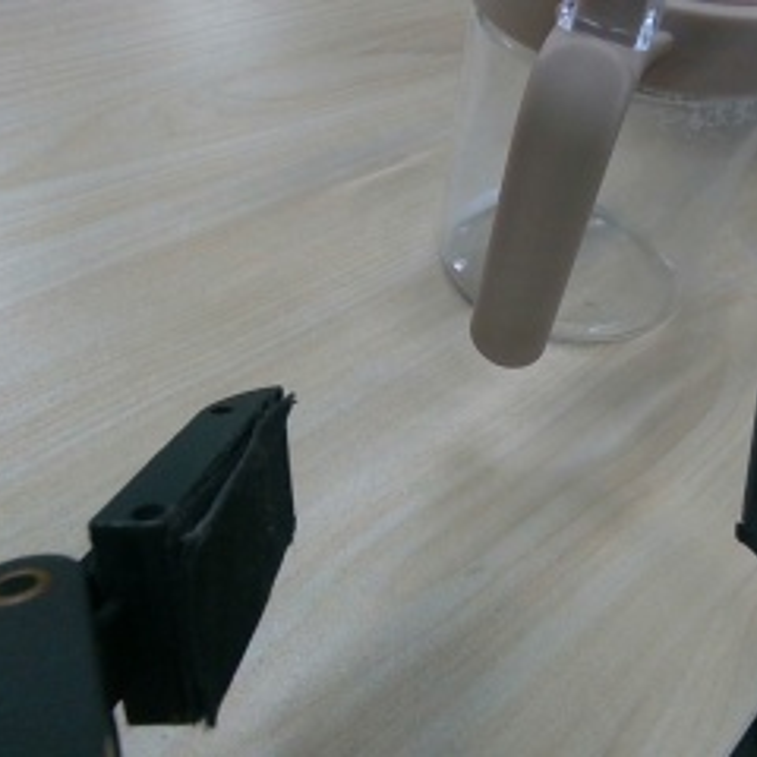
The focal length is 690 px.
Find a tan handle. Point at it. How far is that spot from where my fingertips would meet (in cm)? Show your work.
Where the fingertips would meet: at (525, 424), depth ≈ 11.4 cm
Tan handle: at (585, 70), depth ≈ 11.7 cm
Ahead = object depth - fingertip depth = 11.7 - 11.4 = 0.3 cm
Right of the fingertips ≈ 1.1 cm
Down from the fingertips ≈ -6.0 cm
Total distance = √(ahead² + right² + down²) = √(0.3² + 1.1² + (-6.0)²) = 6.1 cm
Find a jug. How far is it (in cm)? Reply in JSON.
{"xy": [622, 89], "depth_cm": 11.8}
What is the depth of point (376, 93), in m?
0.28
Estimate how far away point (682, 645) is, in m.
0.14
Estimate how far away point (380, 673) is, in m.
0.13
